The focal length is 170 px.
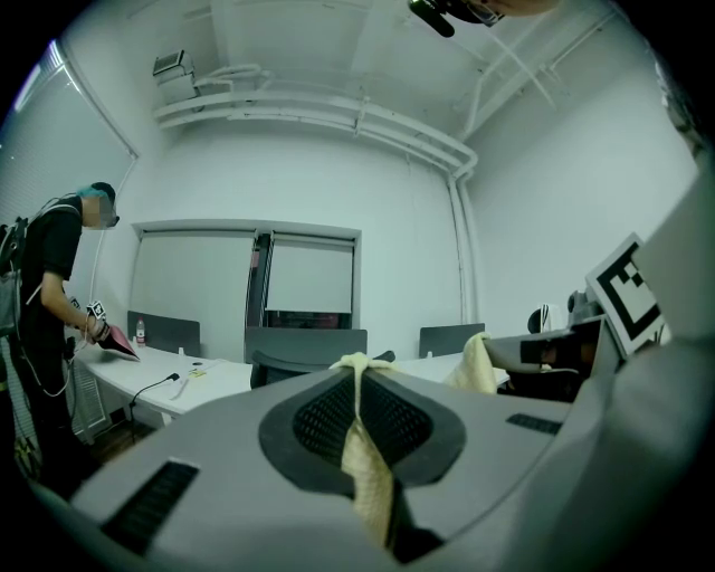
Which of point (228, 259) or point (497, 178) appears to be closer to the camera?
point (228, 259)

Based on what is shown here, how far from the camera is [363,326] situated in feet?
3.96

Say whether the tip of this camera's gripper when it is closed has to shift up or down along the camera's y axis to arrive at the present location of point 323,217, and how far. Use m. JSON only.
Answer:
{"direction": "up", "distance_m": 0.584}

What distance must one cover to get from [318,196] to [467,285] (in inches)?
62.91

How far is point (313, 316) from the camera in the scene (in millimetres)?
1341

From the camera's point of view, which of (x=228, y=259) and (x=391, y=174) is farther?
(x=391, y=174)

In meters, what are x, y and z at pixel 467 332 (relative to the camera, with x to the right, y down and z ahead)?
(0.994, 0.422, 1.332)

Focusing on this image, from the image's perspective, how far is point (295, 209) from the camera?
47.04 inches

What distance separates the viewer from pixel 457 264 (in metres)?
1.56

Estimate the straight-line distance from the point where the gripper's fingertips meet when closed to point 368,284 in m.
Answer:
1.16

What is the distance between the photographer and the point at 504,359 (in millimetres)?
114

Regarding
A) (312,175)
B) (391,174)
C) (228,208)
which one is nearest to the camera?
(228,208)

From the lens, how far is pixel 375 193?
1406 millimetres

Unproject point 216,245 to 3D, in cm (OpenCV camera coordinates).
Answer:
(-113.5, -32.6, 111.7)

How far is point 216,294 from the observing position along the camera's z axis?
1078 millimetres

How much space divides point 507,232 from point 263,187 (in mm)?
2267

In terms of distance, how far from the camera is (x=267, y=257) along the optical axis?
1.27 m

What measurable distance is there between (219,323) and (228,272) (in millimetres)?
400

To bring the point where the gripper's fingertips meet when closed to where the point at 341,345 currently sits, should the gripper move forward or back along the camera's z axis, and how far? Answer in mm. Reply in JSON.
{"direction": "forward", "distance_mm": 971}

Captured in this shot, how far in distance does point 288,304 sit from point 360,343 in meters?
0.63

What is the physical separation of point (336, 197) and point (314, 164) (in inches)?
15.77

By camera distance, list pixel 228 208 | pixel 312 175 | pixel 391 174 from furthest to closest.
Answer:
pixel 391 174 > pixel 312 175 > pixel 228 208

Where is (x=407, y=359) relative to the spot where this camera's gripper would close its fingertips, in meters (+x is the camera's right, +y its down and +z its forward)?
(0.398, 0.541, 1.157)

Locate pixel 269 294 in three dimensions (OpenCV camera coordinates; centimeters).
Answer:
(-67.9, 7.0, 123.7)

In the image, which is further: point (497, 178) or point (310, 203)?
point (497, 178)

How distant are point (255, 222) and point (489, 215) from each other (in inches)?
89.53

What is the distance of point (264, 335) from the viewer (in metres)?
0.97
